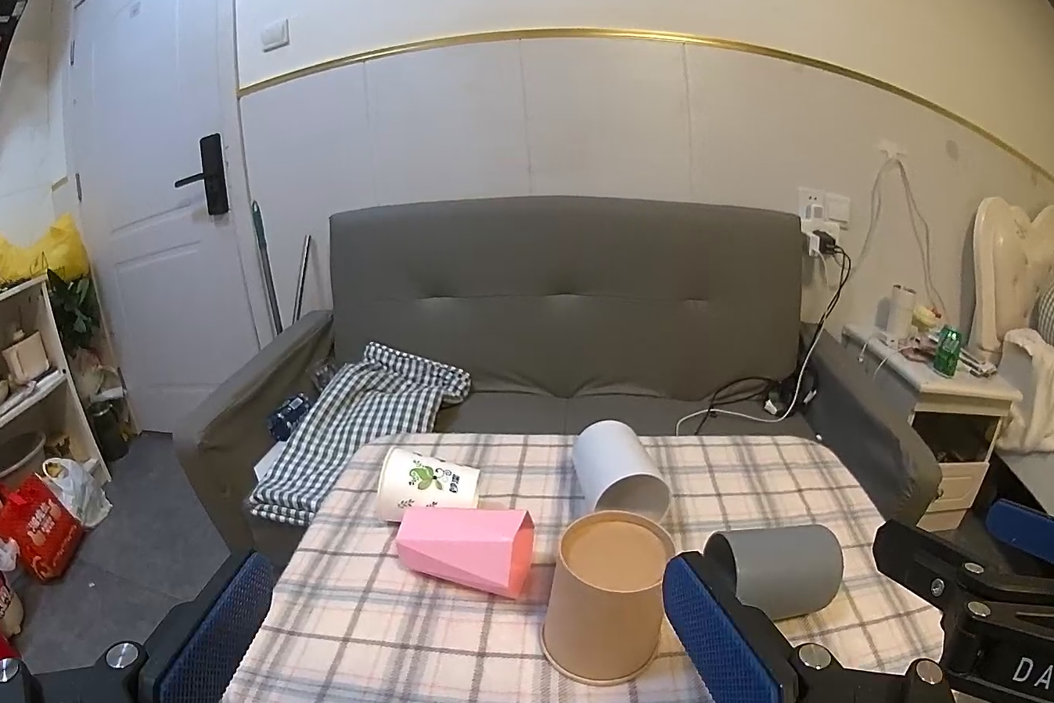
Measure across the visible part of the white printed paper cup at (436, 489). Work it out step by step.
Real span ≈ 8.3 cm
Edges: (378, 482), (476, 494)
Apparent span = sqrt((476 - 378)^2 + (494 - 482)^2) = 99 px
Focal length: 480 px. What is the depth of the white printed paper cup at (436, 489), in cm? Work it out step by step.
Depth = focal length * real span / apparent span = 480 * 8.3 / 99 = 40.2 cm
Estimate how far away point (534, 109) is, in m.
0.956
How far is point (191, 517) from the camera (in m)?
1.268
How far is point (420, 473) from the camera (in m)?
0.403
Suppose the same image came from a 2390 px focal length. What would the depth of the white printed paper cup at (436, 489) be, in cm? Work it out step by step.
Depth = focal length * real span / apparent span = 2390 * 8.3 / 99 = 200.4 cm
